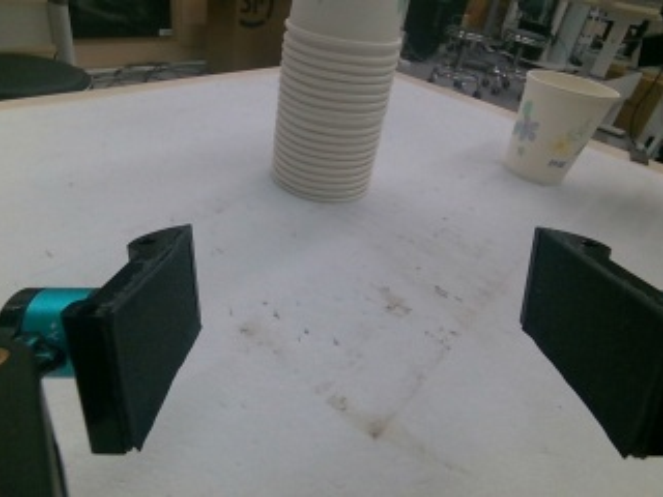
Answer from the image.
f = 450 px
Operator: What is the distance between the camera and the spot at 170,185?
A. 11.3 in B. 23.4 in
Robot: A
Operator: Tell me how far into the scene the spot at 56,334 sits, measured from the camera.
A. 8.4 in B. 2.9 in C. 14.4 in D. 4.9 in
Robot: B
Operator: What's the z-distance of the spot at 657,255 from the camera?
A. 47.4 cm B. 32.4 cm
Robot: B
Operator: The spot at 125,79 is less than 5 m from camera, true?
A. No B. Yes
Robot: B
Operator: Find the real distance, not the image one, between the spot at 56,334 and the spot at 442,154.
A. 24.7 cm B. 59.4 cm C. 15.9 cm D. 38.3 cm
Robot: D
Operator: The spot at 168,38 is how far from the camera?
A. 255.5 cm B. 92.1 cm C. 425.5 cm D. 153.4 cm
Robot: A
